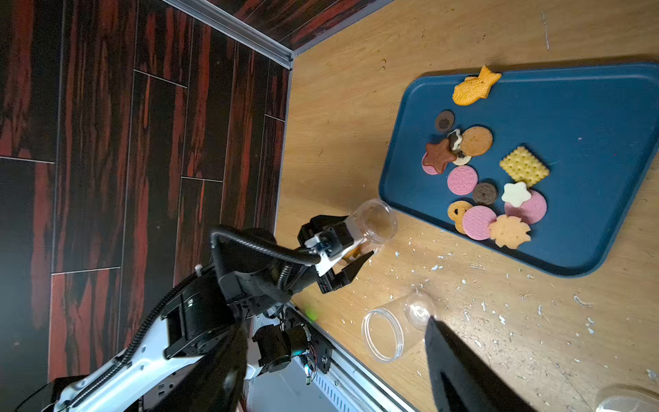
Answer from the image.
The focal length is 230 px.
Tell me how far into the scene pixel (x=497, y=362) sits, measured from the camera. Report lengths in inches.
I'd estimate 12.4 inches.
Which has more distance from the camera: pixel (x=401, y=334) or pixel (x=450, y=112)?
Pixel (x=450, y=112).
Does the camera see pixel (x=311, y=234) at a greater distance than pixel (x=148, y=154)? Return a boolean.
False
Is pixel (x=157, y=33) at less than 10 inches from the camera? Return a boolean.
False
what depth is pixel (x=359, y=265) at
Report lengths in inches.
About 14.2 inches from the camera.
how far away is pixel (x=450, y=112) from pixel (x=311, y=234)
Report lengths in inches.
Close to 11.1 inches.
